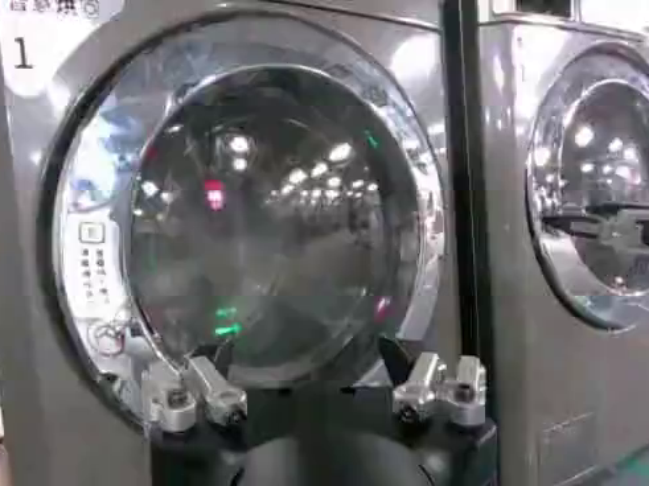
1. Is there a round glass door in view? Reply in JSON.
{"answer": "yes"}
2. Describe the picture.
A black and silver gripper is in front of a large grey front-loading machine with a round, reflective door, and a similar machine stands to its right.
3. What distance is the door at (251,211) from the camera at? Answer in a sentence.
Relative to the camera, the door at (251,211) sits at a depth of 0.608 metres.
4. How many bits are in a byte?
Eight bits
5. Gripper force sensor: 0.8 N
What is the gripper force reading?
0.8 N
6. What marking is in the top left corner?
There is a black number 1 below some dark printed characters on a white label.
